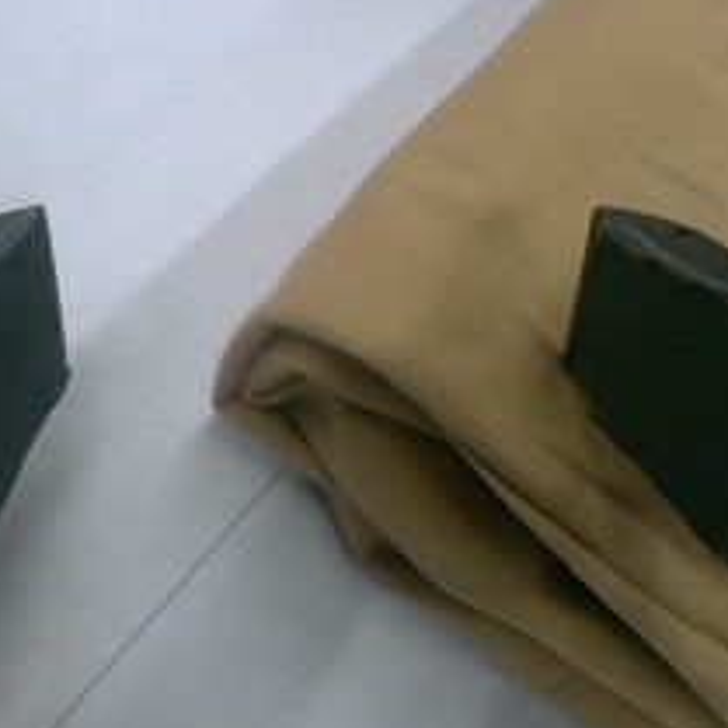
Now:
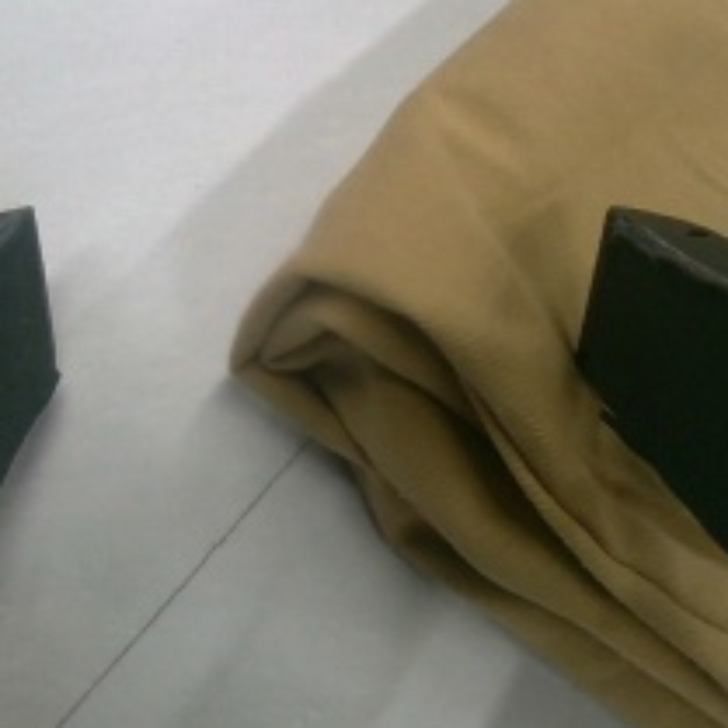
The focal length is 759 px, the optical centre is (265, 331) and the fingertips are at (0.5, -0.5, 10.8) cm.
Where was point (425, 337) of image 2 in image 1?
[387, 373]
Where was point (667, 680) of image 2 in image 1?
[613, 685]
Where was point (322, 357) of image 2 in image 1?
[295, 393]
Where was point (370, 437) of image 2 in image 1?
[338, 465]
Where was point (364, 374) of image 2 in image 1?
[331, 409]
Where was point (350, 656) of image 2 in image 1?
[319, 664]
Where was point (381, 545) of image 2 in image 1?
[348, 562]
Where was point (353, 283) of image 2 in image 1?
[318, 331]
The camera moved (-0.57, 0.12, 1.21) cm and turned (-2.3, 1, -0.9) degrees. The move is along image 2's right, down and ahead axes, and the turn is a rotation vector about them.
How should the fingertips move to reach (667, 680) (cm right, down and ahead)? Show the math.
Match in image 1: (613, 685)
Lens distortion: small
With the camera's turn undone = (613, 685) rotated by (2.3, -1, 0.9) degrees = (586, 651)
Disparity in x = 586 − 667 = -81 px
Pixels from centre = 586 − 265 = 321 px
Depth = (focal length × move right − pixels from centre × move ahead) ÷ disparity = (759 × (-0.57) − 321 × 1.21) ÷ (-81) = (-432.63 − 388.41) ÷ (-81) = -821.04 ÷ (-81) = 10.1 cm
Right of the camera = (x − centre x) × depth ÷ focal length = (667 − 265) × 10.1 ÷ 759 = 5.3 cm
Down from the camera = (y − centre y) × depth ÷ focal length = (680 − 331) × 10.1 ÷ 759 = 4.6 cm
From the fingertips = (right, down, depth) − fingertips = (5.3, 4.6, 10.1) − (0.5, -0.5, 10.8) = (4.8, 5.1, -0.7) cm
If I closed now, would that point be between the fingertips? no
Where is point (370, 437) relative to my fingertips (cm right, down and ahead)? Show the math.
Match in image 1: (338, 465)
Lens distortion: small
With the camera's turn undone = (338, 465) rotated by (2.3, -1, 0.9) degrees = (322, 435)
Disparity in x = 322 − 370 = -48 px
Pixels from centre = 322 − 265 = 57 px
Depth = (focal length × move right − pixels from centre × move ahead) ÷ disparity = (759 × (-0.57) − 57 × 1.21) ÷ (-48) = (-432.63 − 68.97) ÷ (-48) = -501.6 ÷ (-48) = 10.5 cm
Right of the camera = (x − centre x) × depth ÷ focal length = (370 − 265) × 10.5 ÷ 759 = 1.5 cm
Down from the camera = (y − centre y) × depth ÷ focal length = (437 − 331) × 10.5 ÷ 759 = 1.5 cm
From the fingertips = (right, down, depth) − fingertips = (1.5, 1.5, 10.5) − (0.5, -0.5, 10.8) = (1.0, 2.0, -0.3) cm
If I closed now, would that point be between the fingertips? maybe
